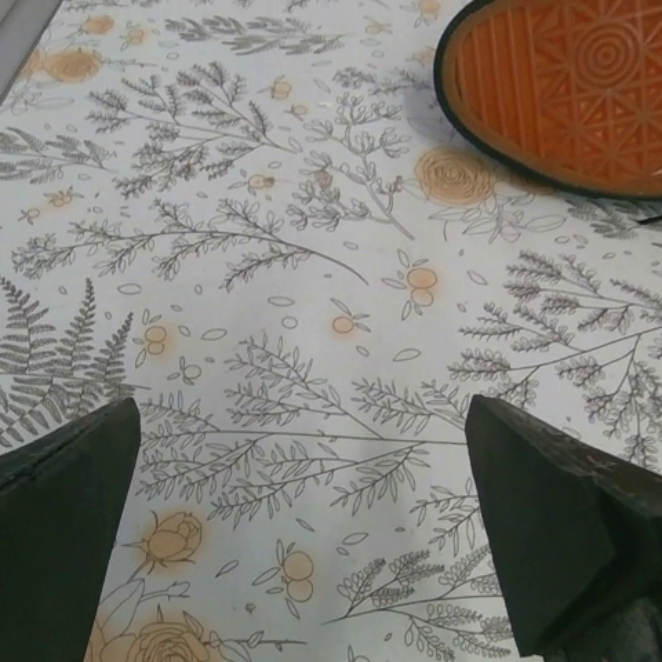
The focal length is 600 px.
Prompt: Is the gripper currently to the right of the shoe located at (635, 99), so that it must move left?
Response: No

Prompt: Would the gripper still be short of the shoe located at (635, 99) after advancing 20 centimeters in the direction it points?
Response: No

